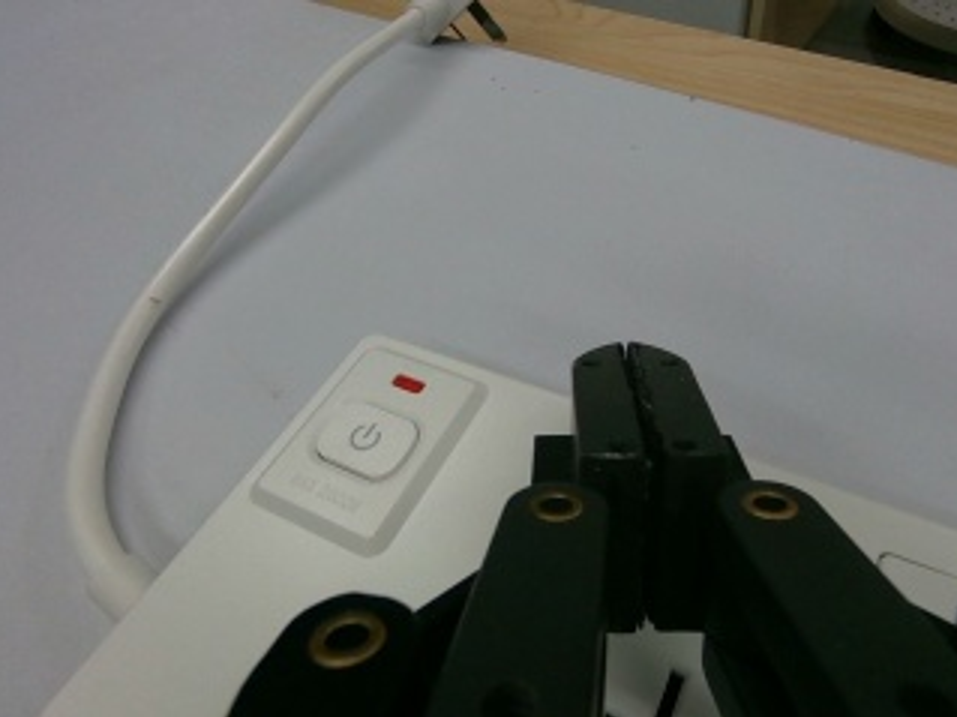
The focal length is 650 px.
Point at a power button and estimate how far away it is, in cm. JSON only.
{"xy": [370, 436], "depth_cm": 11.8}
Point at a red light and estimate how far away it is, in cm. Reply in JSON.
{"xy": [412, 385], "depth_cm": 12.5}
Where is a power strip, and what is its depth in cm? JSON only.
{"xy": [361, 514], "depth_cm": 10.9}
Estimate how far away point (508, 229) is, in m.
0.196
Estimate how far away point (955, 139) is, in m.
0.249
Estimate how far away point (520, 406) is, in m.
0.123
